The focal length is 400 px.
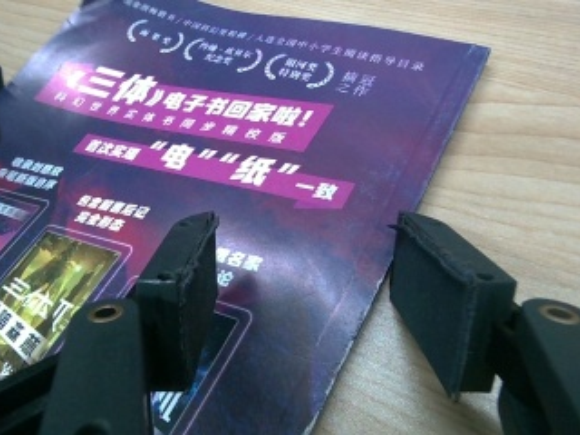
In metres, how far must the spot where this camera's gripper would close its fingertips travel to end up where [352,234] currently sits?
0.014

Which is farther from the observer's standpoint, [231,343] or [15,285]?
[15,285]

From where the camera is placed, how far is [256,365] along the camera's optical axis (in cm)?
9.9

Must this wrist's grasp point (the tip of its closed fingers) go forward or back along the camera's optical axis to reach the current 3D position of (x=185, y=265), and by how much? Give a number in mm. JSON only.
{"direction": "back", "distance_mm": 41}

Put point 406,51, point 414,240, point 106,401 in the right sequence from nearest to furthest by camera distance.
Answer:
point 106,401, point 414,240, point 406,51

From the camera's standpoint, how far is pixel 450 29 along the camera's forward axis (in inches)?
6.26

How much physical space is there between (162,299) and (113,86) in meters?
0.140

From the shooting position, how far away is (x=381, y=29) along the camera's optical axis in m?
0.155

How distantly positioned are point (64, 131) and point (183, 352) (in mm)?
136

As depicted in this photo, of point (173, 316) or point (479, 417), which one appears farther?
point (479, 417)

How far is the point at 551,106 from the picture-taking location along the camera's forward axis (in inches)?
5.17

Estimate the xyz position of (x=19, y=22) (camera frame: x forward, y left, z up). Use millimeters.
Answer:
(248, 178, 128)

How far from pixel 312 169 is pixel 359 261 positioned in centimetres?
3.5

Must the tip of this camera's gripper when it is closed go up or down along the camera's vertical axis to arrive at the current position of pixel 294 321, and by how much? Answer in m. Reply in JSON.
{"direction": "down", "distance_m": 0.021}

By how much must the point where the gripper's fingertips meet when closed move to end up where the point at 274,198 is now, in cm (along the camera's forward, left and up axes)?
(1.1, 0.8, 1.2)

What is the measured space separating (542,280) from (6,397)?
119mm

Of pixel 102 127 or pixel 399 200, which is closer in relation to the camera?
pixel 399 200

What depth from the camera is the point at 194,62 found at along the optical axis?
16.8 centimetres

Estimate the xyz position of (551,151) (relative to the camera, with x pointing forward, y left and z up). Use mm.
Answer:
(123, -80, 20)

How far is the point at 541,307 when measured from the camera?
2.56 inches

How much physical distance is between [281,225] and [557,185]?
81mm

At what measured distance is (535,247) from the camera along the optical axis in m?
0.110

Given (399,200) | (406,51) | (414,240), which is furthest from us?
(406,51)

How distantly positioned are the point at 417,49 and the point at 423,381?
113mm

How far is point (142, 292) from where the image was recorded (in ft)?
0.217

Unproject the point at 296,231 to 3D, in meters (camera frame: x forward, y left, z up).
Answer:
(0.116, -0.002, -0.004)

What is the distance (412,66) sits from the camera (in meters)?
0.142
